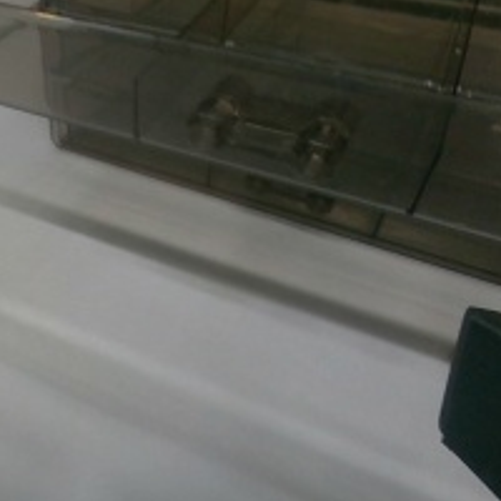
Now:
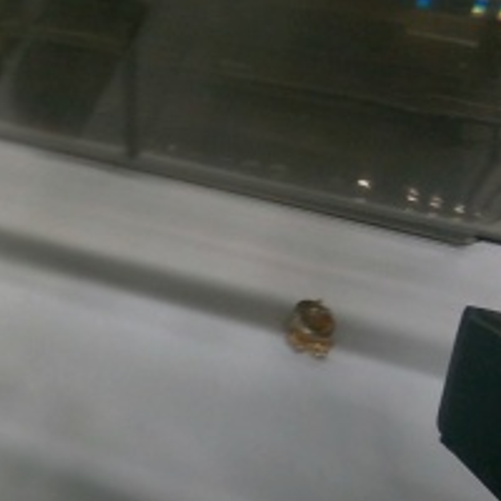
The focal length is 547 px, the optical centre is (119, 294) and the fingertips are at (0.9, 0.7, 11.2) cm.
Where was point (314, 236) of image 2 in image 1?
[468, 293]
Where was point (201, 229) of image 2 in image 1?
[374, 278]
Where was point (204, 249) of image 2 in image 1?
[378, 293]
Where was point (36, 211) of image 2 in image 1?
[241, 250]
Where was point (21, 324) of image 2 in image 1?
[240, 331]
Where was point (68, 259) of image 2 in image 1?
[271, 289]
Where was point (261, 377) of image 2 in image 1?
[434, 391]
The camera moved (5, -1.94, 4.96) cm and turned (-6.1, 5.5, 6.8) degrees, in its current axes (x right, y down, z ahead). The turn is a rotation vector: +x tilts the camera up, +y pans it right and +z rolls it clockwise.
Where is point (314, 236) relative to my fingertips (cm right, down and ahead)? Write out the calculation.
Same point in image 1: (468, 293)
Lens distortion: small
Corrected for the turn = (468, 293) rotated by (6.1, -5.5, -6.8) degrees = (395, 200)
Shift in x = 395 − 314 = 81 px
Pixels from centre = 395 − 119 = 276 px
Depth = (focal length × move right − pixels from centre × move ahead) ÷ shift = (547 × 5 − 276 × 4.96) ÷ 81 = (2735 − 1368.96) ÷ 81 = 1366.04 ÷ 81 = 16.9 cm
Right of the camera = (x − centre x) × depth ÷ focal length = (314 − 119) × 16.9 ÷ 547 = 6.0 cm
Down from the camera = (y − centre y) × depth ÷ focal length = (236 − 294) × 16.9 ÷ 547 = -1.8 cm
Offset = (right, down, depth) − fingertips = (6.0, -1.8, 16.9) − (0.9, 0.7, 11.2) = (5.1, -2.5, 5.7) cm
Between the fingers? no
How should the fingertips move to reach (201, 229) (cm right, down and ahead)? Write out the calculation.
Same point in image 1: (374, 278)
Lens distortion: small
Corrected for the turn = (374, 278) rotated by (6.1, -5.5, -6.8) degrees = (308, 195)
Shift in x = 308 − 201 = 107 px
Pixels from centre = 308 − 119 = 189 px
Depth = (focal length × move right − pixels from centre × move ahead) ÷ shift = (547 × 5 − 189 × 4.96) ÷ 107 = (2735 − 937.44) ÷ 107 = 1797.56 ÷ 107 = 16.8 cm
Right of the camera = (x − centre x) × depth ÷ focal length = (201 − 119) × 16.8 ÷ 547 = 2.5 cm
Down from the camera = (y − centre y) × depth ÷ focal length = (229 − 294) × 16.8 ÷ 547 = -2.0 cm
Offset = (right, down, depth) − fingertips = (2.5, -2.0, 16.8) − (0.9, 0.7, 11.2) = (1.6, -2.7, 5.6) cm
Between the fingers? no
